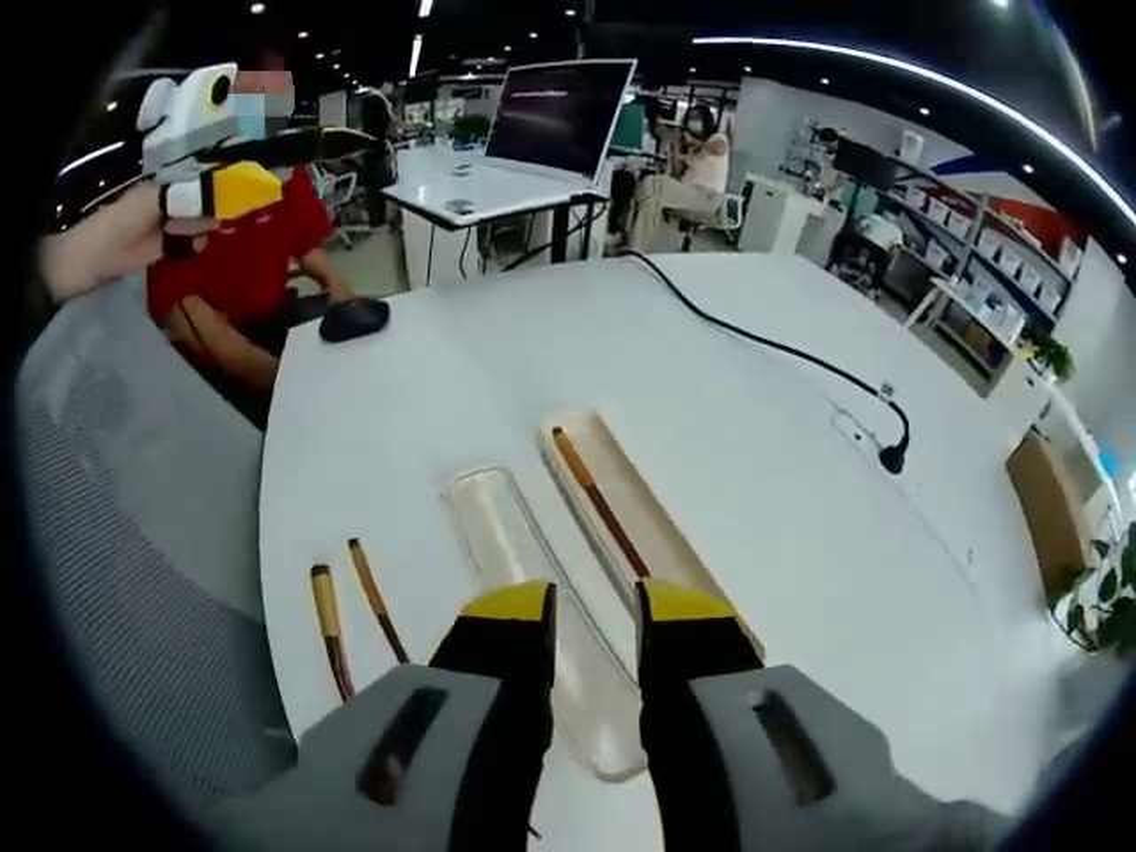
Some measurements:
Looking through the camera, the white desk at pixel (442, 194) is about 19.9 inches away.
